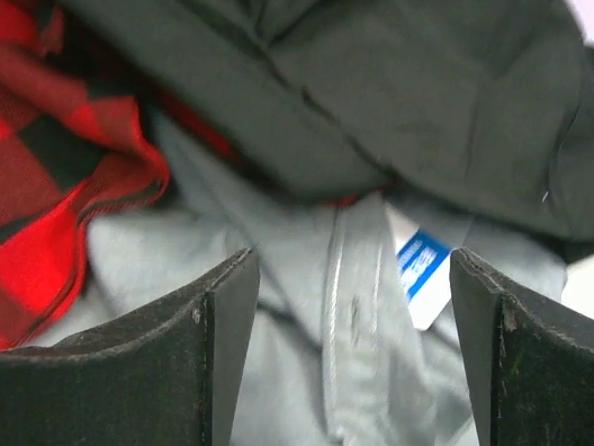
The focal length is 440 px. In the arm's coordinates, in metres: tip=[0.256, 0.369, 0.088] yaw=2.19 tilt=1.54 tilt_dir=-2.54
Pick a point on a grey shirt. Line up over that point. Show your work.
Grey shirt: pixel (350, 319)
Where the gripper would land: (292, 331)
Gap right in the picture: about 0.022 m
Gap up in the picture: about 0.004 m
Picture right, in the arm's axes = (cos(yaw), sin(yaw)) = (cos(2.19), sin(2.19)) = (-0.580, 0.814)
Picture up, in the arm's axes = (-sin(yaw), cos(yaw)) = (-0.814, -0.580)
Move = gap right * picture right + gap up * picture up = 0.022 * (-0.580, 0.814) + 0.004 * (-0.814, -0.580) = (-0.016, 0.016) m
Goal = tip + move = (0.256, 0.369) + (-0.016, 0.016) = (0.240, 0.385) m
Distance to move = sqrt((-0.016)^2 + 0.016^2) = 0.023 m
Already lined up (within 0.02 m)? 0.023 >= 0.02, so no
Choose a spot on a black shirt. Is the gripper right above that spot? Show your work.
Black shirt: pixel (417, 82)
Where the gripper would land: (292, 331)
Gap right in the picture: about 0.035 m
Gap up in the picture: about 0.111 m
Picture right, in the arm's axes = (cos(yaw), sin(yaw)) = (cos(2.19), sin(2.19)) = (-0.580, 0.814)
Picture up, in the arm's axes = (-sin(yaw), cos(yaw)) = (-0.814, -0.580)
Move = gap right * picture right + gap up * picture up = 0.035 * (-0.580, 0.814) + 0.111 * (-0.814, -0.580) = (-0.111, -0.036) m
Goal = tip + move = (0.256, 0.369) + (-0.111, -0.036) = (0.145, 0.333) m
Distance to move = sqrt((-0.111)^2 + (-0.036)^2) = 0.117 m
Lined up (within 0.02 m)? 0.117 >= 0.02, so no
